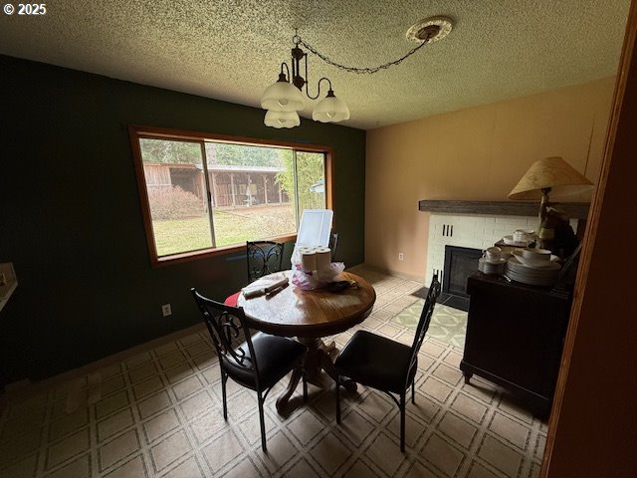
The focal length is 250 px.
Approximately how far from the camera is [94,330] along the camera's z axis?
202 centimetres

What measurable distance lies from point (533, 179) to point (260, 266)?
2648 mm

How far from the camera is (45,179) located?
174 cm

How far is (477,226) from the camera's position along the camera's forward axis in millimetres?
2957

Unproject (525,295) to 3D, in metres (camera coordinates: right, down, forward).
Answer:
(1.23, 0.34, 1.48)

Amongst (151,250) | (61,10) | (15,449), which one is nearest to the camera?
(61,10)

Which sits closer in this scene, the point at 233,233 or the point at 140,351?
the point at 140,351

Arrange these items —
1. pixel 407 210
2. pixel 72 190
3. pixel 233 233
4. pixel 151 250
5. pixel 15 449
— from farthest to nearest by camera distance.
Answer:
pixel 407 210 → pixel 233 233 → pixel 151 250 → pixel 72 190 → pixel 15 449

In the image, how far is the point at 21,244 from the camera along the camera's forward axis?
171 cm

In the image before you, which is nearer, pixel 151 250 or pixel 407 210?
pixel 151 250

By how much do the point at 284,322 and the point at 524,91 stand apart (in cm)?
313

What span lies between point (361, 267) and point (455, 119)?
2579 mm

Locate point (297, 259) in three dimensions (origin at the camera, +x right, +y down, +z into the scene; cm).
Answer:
(-17, 16, 200)

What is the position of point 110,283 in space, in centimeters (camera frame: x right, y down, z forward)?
(-173, 37, 207)

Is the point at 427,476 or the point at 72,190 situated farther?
the point at 72,190

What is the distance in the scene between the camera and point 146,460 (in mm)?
1356

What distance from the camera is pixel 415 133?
3484 mm

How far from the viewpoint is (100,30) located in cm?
137

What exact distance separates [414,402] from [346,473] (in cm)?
65

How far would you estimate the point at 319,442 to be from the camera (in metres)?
1.43

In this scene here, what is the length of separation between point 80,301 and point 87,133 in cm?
129

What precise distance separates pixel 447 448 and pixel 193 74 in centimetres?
302

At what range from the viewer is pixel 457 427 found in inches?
59.2
